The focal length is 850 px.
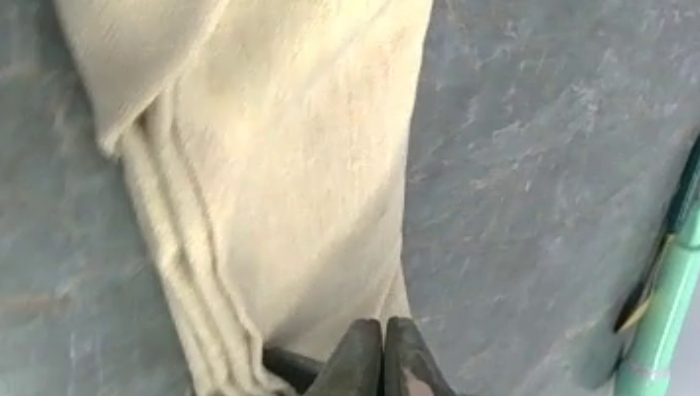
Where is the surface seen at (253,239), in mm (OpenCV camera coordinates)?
(-25, 11, 224)

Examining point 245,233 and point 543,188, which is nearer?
point 245,233

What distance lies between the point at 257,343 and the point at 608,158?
10.81 inches

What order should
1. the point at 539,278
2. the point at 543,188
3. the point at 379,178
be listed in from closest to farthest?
the point at 379,178 → the point at 543,188 → the point at 539,278

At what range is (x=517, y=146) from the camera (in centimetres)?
35.9

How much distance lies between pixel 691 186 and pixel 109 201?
1.597 ft

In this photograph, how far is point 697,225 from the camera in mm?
608

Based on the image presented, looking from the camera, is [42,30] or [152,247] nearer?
[42,30]

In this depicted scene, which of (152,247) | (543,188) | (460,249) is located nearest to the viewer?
(152,247)

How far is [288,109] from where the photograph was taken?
0.201 metres

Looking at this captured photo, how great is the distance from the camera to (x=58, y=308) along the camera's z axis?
20.7 cm

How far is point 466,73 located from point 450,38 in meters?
0.024

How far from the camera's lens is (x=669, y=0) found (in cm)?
41.2

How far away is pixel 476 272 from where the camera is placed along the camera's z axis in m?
0.394

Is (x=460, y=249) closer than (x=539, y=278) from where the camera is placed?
Yes

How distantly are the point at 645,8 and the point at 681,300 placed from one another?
33.0 cm

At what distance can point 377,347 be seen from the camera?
123 mm

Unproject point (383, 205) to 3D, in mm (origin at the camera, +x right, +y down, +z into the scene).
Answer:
(10, 3, 254)

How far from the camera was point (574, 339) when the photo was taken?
582 millimetres

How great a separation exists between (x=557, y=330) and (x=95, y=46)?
432 millimetres

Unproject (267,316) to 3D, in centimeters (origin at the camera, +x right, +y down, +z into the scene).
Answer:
(-2.4, 3.5, 24.9)

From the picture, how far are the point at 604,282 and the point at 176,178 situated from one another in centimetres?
44.2

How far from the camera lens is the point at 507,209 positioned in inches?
15.16
